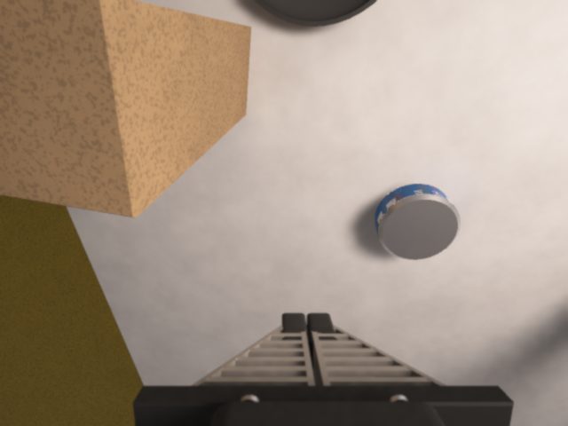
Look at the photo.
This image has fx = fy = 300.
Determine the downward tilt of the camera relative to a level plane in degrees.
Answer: 60
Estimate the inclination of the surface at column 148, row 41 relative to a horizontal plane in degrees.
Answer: 90
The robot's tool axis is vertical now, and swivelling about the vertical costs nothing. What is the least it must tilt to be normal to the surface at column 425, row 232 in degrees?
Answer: 0
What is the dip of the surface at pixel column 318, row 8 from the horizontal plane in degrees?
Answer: 21
